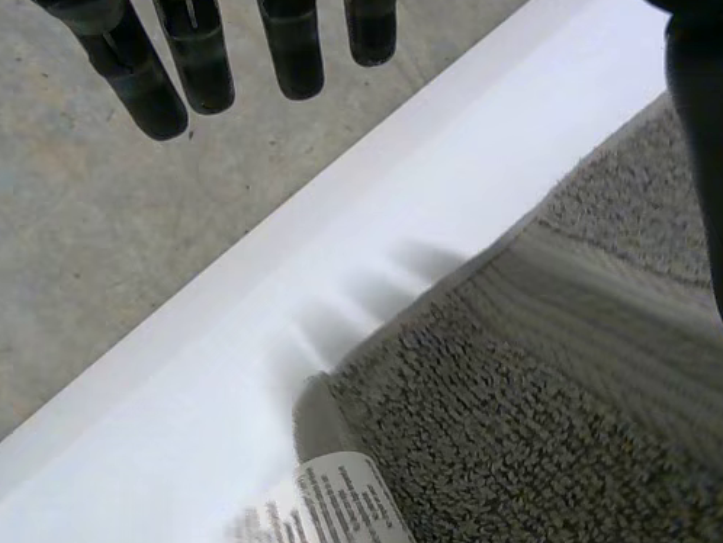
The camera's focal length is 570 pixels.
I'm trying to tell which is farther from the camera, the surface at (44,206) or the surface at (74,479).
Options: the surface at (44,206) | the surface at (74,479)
the surface at (44,206)

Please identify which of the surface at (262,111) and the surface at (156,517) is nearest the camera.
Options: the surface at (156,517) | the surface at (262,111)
the surface at (156,517)

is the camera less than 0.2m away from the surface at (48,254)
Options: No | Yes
No

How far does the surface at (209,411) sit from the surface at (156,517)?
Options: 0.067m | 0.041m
0.067m

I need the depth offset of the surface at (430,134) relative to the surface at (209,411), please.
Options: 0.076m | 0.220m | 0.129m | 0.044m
0.129m

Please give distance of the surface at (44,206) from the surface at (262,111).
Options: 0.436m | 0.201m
0.201m

